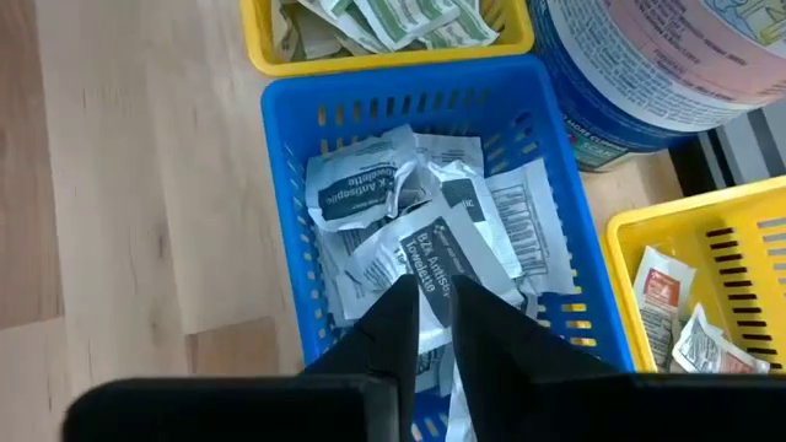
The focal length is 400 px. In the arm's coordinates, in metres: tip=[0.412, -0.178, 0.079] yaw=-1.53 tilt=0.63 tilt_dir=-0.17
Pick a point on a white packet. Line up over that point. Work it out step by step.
White packet: at (445, 251)
Going straight down, the gripper lands at: (397, 303)
Gap right in the picture ≈ 0.010 m
Gap up in the picture ≈ 0.017 m
Picture right, in the arm's axes = (cos(yaw), sin(yaw)) = (cos(-1.53), sin(-1.53)) = (0.041, -0.999)
Picture up, in the arm's axes = (-sin(yaw), cos(yaw)) = (0.999, 0.041)
Move = gap right × picture right + gap up × picture up = 0.010 × (0.041, -0.999) + 0.017 × (0.999, 0.041) = (0.017, -0.009) m
Goal = tip + move = (0.412, -0.178) + (0.017, -0.009) = (0.429, -0.187) m
Length of the move = √(0.017² + (-0.009)²) = 0.019 m
Lined up to begin with (within 0.02 m)? 0.019 < 0.02, so yes
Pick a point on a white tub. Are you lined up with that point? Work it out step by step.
White tub: at (688, 62)
Going straight down, the gripper lands at: (397, 303)
Gap right in the picture ≈ 0.076 m
Gap up in the picture ≈ 0.069 m
Picture right, in the arm's axes = (cos(yaw), sin(yaw)) = (cos(-1.53), sin(-1.53)) = (0.041, -0.999)
Picture up, in the arm's axes = (-sin(yaw), cos(yaw)) = (0.999, 0.041)
Move = gap right × picture right + gap up × picture up = 0.076 × (0.041, -0.999) + 0.069 × (0.999, 0.041) = (0.072, -0.073) m
Goal = tip + move = (0.412, -0.178) + (0.072, -0.073) = (0.484, -0.251) m
Length of the move = √(0.072² + (-0.073)²) = 0.103 m
Lined up (within 0.02 m)? 0.103 ≥ 0.02, so no
